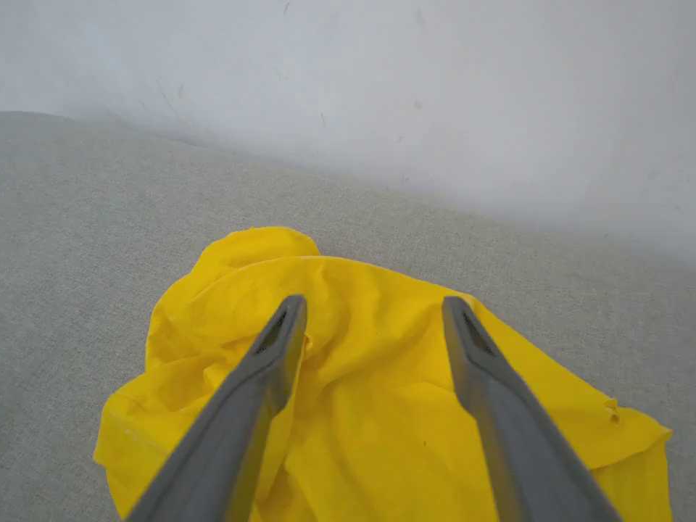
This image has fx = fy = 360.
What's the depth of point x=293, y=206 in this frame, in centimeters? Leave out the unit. 37.4
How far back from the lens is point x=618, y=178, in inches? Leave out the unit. 14.6
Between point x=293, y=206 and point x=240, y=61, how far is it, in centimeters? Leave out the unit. 22.2
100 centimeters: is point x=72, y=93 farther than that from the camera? no
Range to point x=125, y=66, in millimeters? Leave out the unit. 535
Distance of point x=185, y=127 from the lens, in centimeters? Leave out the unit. 58.8
